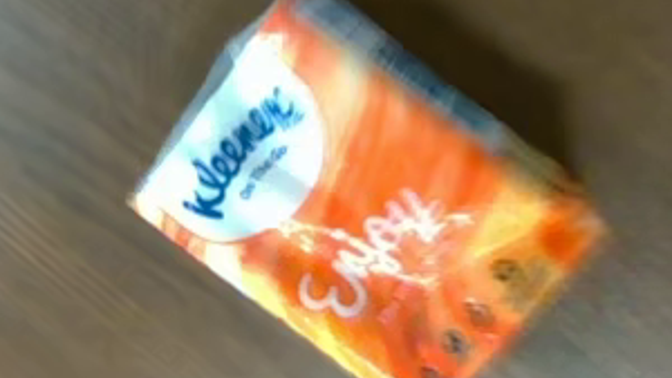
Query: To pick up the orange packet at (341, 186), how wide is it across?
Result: Looks like 2.9 inches.
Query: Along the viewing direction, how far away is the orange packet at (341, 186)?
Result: 5.2 inches or so.
